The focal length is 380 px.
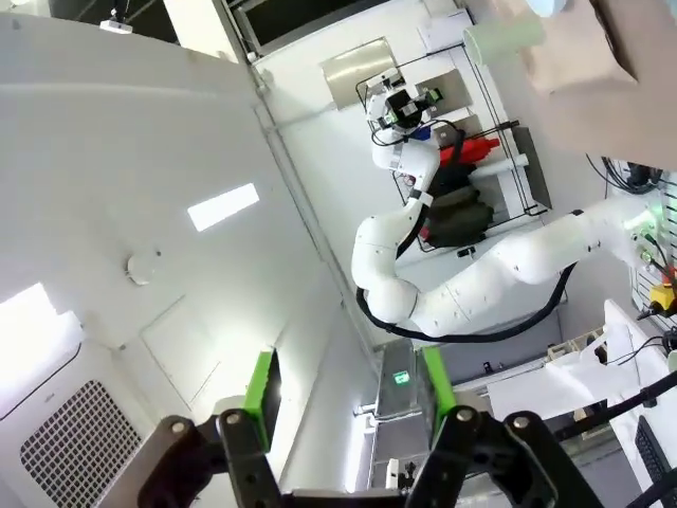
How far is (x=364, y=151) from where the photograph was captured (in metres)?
4.213

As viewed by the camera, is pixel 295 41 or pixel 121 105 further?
pixel 295 41

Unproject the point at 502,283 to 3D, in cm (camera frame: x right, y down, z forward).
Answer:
(33.8, 4.5, 76.7)

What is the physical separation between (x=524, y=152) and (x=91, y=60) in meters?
3.979

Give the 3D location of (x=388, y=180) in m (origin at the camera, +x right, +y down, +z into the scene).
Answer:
(0.508, -0.924, 4.266)

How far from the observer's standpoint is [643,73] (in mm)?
369

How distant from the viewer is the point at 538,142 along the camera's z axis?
3.219m

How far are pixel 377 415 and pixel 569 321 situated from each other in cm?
264.4

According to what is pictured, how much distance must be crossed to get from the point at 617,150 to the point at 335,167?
392.9cm

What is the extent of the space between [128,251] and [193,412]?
83.8 centimetres

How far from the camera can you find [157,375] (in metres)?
1.553

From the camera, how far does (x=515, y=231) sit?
412.3cm

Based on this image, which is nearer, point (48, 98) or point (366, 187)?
point (48, 98)

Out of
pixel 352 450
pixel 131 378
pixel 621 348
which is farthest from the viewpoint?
pixel 352 450

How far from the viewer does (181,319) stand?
1866mm

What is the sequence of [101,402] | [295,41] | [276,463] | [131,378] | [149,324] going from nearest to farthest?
1. [101,402]
2. [131,378]
3. [149,324]
4. [276,463]
5. [295,41]

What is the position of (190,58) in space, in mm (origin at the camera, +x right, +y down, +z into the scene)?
(-1336, -1774, 2845)

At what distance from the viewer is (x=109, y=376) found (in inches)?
51.01

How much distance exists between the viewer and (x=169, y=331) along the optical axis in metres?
1.748

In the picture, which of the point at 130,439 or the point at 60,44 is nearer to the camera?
the point at 130,439

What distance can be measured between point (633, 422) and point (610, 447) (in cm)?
243.0

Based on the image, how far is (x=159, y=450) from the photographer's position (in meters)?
0.088

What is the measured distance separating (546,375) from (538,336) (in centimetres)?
392.8
